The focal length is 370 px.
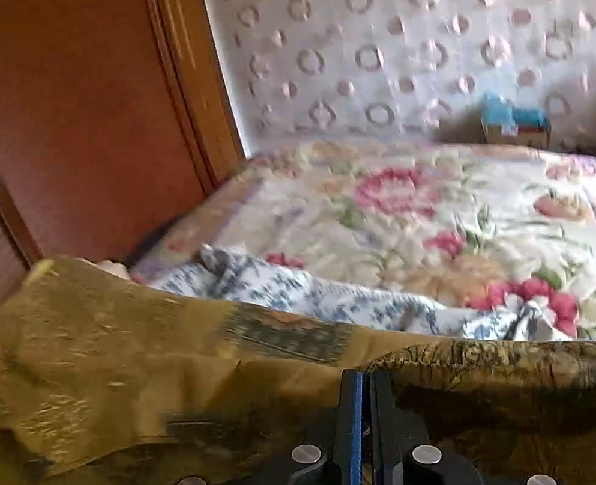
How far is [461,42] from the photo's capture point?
57.66 inches

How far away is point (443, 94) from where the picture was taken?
1647 mm

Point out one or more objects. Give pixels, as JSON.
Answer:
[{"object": "blue-and-white floral cloth", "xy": [305, 293]}]

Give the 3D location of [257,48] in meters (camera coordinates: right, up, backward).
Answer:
(-0.266, 1.076, -1.900)

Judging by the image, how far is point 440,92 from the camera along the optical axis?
1.648 metres

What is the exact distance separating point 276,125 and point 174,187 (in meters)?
1.151

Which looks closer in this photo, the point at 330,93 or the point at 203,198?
the point at 203,198

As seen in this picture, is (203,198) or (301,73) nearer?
(203,198)

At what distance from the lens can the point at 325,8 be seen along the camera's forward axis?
5.339 ft

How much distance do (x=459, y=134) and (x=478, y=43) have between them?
0.492 m

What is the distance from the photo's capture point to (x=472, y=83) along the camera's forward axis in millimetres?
1555

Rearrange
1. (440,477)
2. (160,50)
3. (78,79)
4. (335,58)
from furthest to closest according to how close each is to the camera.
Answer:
(335,58) > (160,50) > (78,79) > (440,477)

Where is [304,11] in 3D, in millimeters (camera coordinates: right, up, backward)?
(-22, 1188, -1672)

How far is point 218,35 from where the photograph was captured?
192.7cm

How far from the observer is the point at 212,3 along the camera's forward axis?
1814mm

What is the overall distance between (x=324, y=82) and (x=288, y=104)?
25.8 cm

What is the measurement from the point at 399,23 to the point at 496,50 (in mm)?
469

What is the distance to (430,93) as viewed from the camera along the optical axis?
1.674 m
